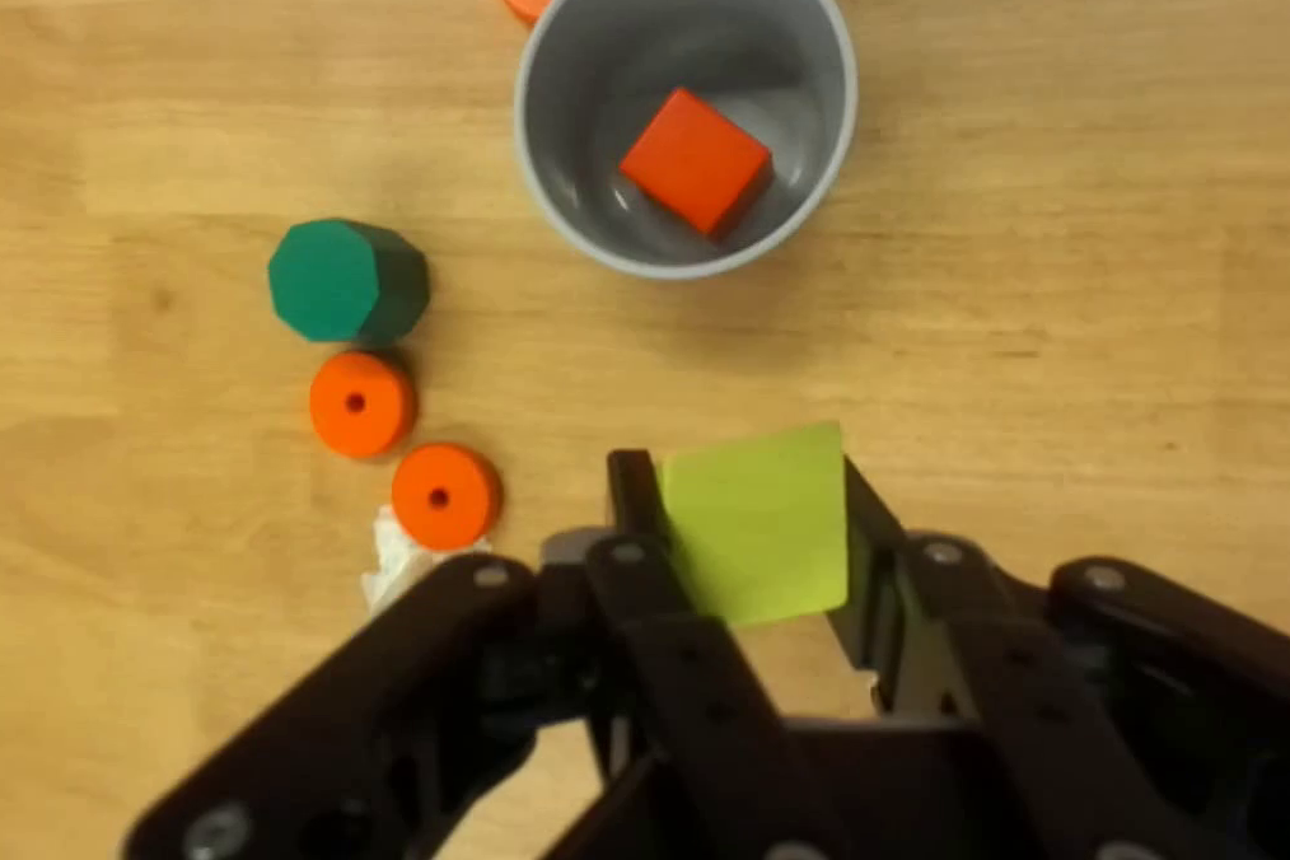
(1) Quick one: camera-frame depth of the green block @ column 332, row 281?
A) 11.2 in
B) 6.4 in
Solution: A
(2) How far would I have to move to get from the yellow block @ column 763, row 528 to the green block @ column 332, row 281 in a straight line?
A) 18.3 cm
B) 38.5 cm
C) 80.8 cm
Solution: A
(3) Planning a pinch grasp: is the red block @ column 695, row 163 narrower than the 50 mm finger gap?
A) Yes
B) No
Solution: A
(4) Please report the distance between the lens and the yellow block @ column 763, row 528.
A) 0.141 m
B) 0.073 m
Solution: A
